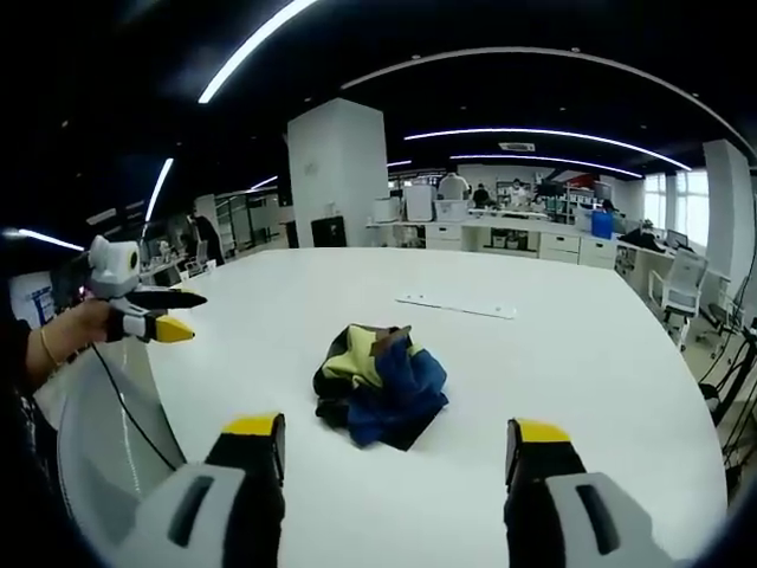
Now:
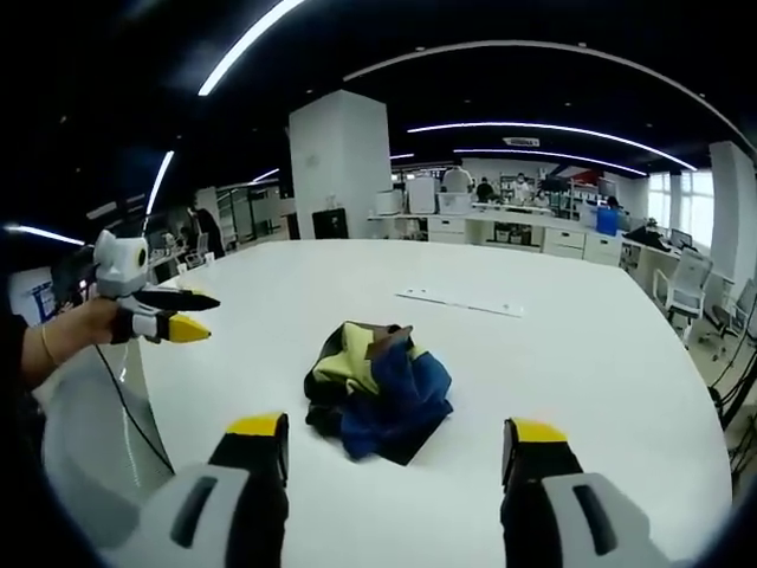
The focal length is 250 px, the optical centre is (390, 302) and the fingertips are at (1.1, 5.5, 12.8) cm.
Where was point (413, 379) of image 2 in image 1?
[411, 373]
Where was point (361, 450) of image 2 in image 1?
[366, 438]
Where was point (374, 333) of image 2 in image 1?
[376, 334]
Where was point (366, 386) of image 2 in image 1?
[370, 380]
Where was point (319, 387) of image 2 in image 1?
[328, 383]
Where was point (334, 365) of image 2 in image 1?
[341, 362]
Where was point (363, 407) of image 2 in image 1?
[368, 399]
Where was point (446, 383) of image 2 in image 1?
[441, 378]
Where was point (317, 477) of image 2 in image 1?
[326, 465]
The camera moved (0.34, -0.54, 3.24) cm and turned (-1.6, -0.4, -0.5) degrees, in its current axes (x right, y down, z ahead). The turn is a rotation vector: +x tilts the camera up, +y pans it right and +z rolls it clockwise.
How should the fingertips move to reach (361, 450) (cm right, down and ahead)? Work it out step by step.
Match in image 1: (366, 438)
Lens distortion: too large to triangulate
Depth: about 22.6 cm
Right of the camera: about -3.1 cm
Down from the camera: about 15.3 cm
Offset = (right, down, depth) - fingertips = (-3.1, 15.3, 22.6) - (1.1, 5.5, 12.8) = (-4.2, 9.8, 9.8) cm
Between the fingers? no
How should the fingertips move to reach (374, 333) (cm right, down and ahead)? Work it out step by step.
Match in image 1: (376, 334)
Lens distortion: small
Without the rotation = (376, 334) rotated by (1.6, 0.4, 0.5) degrees = (378, 327)
Shift in y = 327 - 333 = -6 px, too small to triangulate
Depth: about 31.4 cm
Right of the camera = (x - centre x) * depth / focal length = (374 - 390) * 31.4 / 250 = -2.0 cm
Down from the camera = (y - centre y) * depth / focal length = (333 - 302) * 31.4 / 250 = 3.9 cm
Offset = (right, down, depth) - fingertips = (-2.0, 3.9, 31.4) - (1.1, 5.5, 12.8) = (-3.1, -1.6, 18.6) cm
Between the fingers? no
